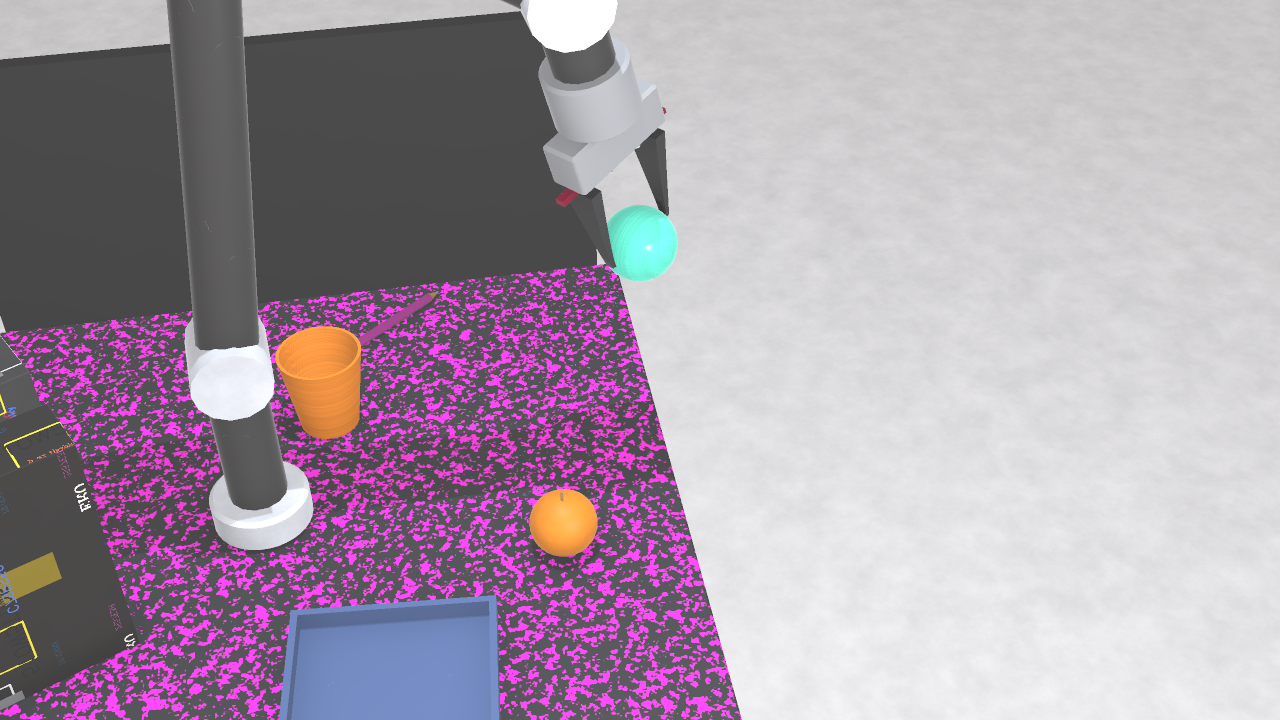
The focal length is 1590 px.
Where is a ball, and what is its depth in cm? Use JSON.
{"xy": [642, 242], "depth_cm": 134.5}
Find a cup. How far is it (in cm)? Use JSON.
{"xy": [326, 395], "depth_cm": 148.5}
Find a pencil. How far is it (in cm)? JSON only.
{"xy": [396, 318], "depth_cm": 166.1}
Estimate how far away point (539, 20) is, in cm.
114.8
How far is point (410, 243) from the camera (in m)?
1.963
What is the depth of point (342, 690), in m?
1.291
